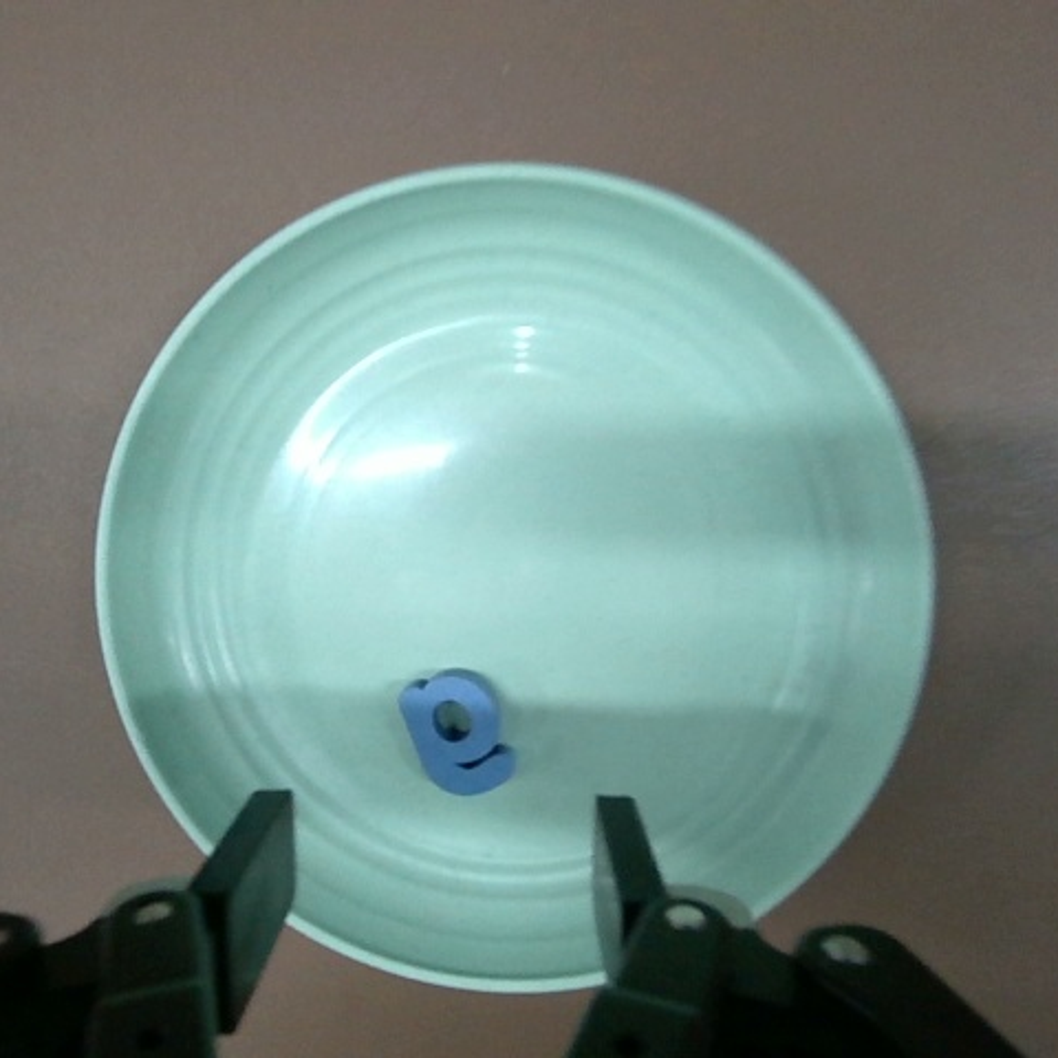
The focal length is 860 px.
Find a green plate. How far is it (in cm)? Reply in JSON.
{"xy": [516, 424], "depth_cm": 21.9}
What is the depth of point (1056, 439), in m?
0.213
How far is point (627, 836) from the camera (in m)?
0.140
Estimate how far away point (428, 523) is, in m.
0.224
